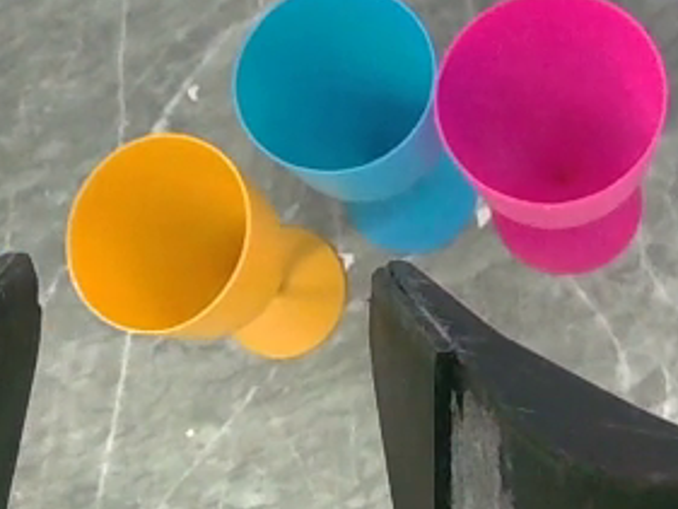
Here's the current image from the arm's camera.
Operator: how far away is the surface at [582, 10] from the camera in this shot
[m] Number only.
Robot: 0.362
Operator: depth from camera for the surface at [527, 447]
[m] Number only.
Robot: 0.076
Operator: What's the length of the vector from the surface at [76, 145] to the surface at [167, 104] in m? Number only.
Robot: 0.068
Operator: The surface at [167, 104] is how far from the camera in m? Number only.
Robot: 0.584
